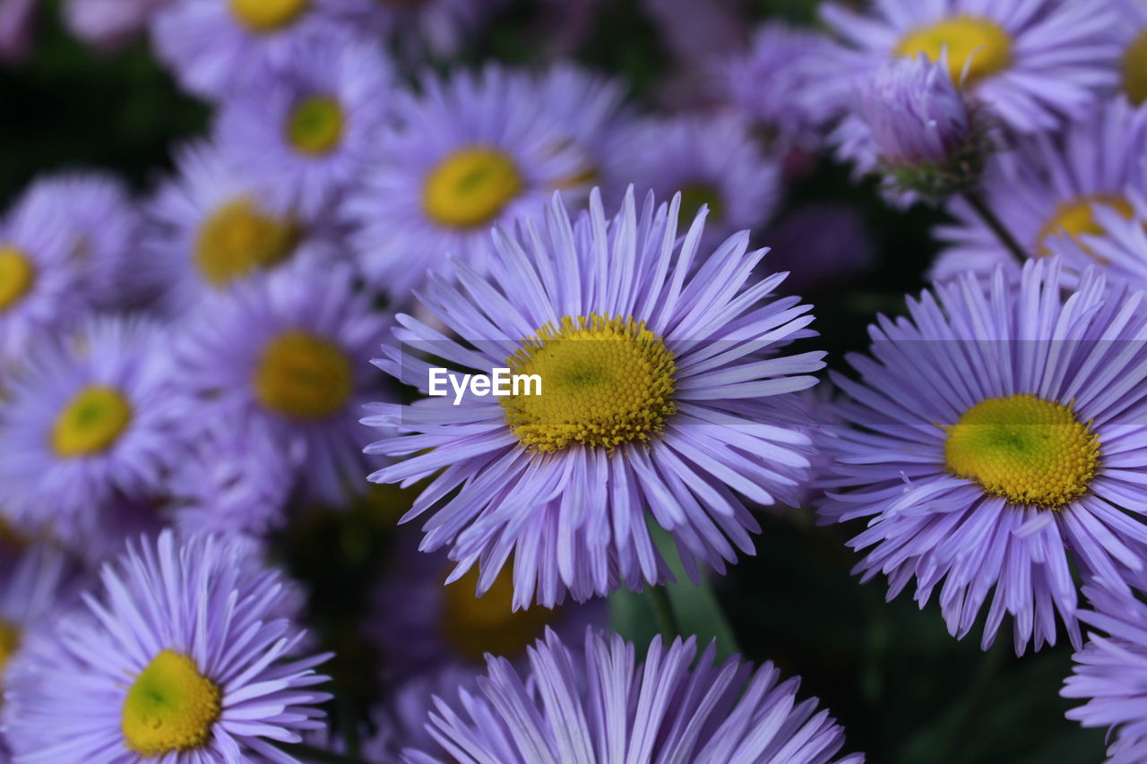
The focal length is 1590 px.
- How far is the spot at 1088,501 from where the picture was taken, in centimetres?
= 14
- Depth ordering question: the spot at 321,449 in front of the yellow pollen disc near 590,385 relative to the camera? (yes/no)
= No.
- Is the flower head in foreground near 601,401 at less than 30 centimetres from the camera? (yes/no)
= Yes.
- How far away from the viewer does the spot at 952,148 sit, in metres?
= 0.17
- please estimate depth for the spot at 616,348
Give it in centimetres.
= 15
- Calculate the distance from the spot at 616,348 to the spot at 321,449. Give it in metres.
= 0.08
